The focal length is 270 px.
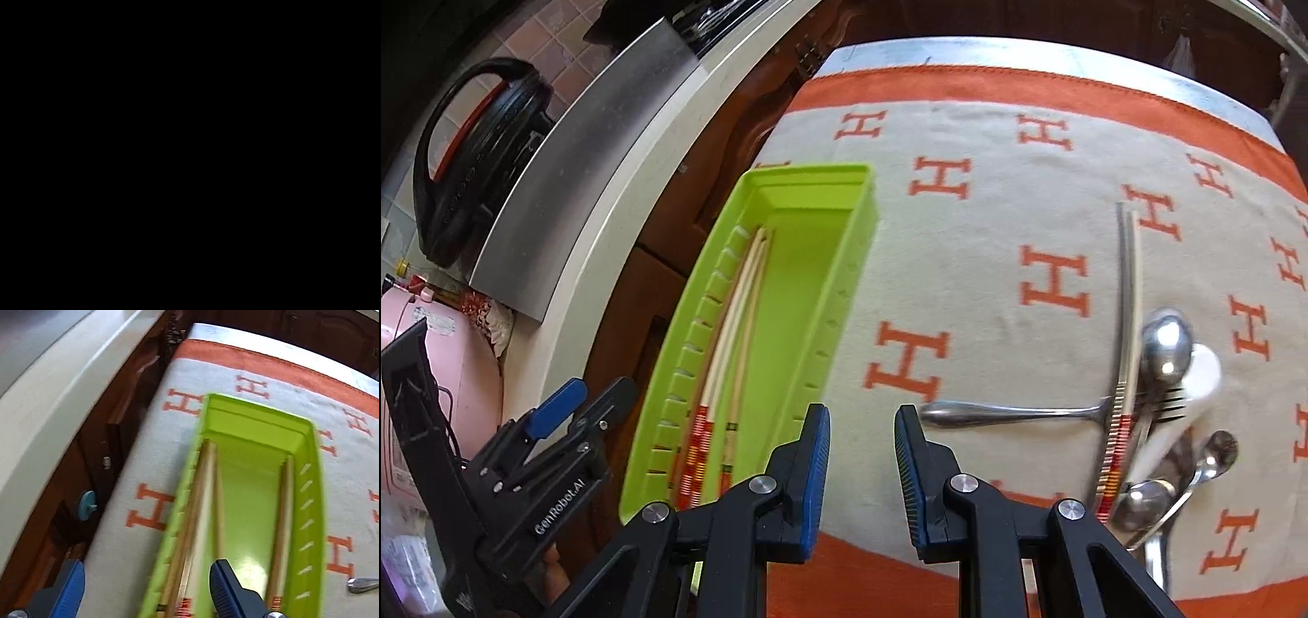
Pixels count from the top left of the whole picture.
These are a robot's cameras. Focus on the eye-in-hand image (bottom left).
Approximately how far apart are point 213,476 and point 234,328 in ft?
2.700

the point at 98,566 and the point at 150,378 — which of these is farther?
the point at 150,378

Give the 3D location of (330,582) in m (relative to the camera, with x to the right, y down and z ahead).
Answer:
(0.132, 0.099, 0.203)

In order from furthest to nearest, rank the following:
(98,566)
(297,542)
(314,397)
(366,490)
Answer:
(314,397) > (366,490) > (297,542) > (98,566)

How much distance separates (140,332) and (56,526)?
0.779 feet

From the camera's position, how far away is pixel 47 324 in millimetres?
196

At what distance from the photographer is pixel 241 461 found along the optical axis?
0.886 feet

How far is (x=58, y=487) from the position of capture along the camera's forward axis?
0.732ft

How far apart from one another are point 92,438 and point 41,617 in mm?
235

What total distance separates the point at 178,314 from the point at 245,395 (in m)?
0.389

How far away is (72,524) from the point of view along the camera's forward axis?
0.885ft

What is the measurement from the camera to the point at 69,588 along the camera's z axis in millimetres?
87

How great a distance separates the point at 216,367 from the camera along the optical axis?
1.251 feet

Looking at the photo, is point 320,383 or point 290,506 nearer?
point 290,506

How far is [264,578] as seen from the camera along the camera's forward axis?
19.8cm

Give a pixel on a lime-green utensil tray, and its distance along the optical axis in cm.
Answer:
(305,480), 23.8 cm

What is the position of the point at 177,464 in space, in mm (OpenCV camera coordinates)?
(-11, 0, 260)

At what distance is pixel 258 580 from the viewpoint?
0.645 feet
